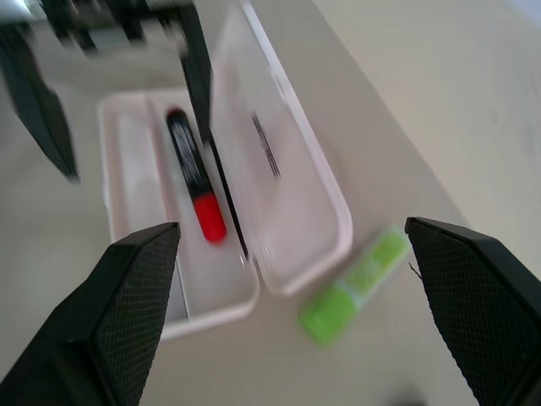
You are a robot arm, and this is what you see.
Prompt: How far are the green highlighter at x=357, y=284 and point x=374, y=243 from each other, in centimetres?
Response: That's roughly 3.7 cm.

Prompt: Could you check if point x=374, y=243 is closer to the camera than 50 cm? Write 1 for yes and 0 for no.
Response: 1

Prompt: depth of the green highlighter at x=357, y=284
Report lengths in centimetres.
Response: I'd estimate 22.8 cm.

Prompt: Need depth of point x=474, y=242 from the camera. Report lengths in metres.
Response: 0.072 m from the camera.

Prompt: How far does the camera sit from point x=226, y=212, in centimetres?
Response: The depth is 25.6 cm.

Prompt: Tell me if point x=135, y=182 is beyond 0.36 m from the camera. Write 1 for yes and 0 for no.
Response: 0

